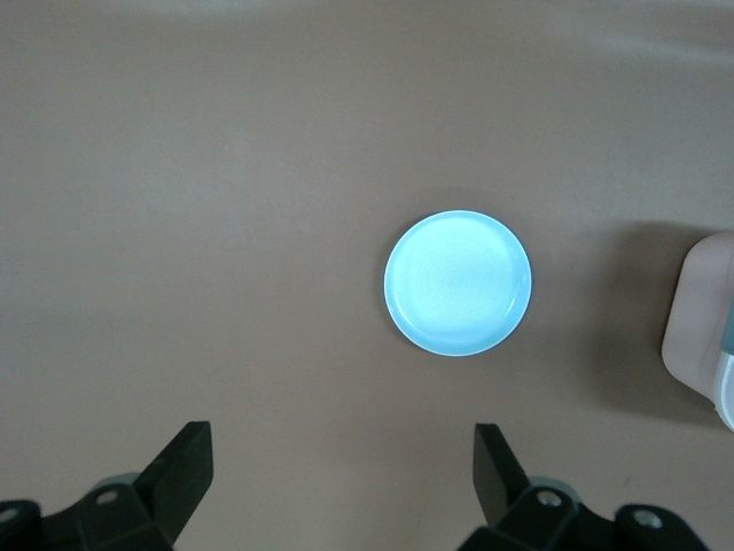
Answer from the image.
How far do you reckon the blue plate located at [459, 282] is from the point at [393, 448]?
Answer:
Roughly 0.243 meters
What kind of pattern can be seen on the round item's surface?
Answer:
It has faint, fine circular rings on its surface.
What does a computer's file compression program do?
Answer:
It makes files smaller so they take up less storage space and are quicker to send.
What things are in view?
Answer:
A light blue plate, part of a whitish container, two black gripper fingers and a plain grey-beige surface.
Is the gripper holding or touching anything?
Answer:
No, the gripper's fingers are open and empty.
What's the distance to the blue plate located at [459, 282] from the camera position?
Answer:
Roughly 0.572 meters
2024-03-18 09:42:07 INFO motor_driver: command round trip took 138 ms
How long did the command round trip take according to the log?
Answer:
The command round trip took 138 ms.
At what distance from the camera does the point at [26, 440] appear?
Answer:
Roughly 0.614 meters
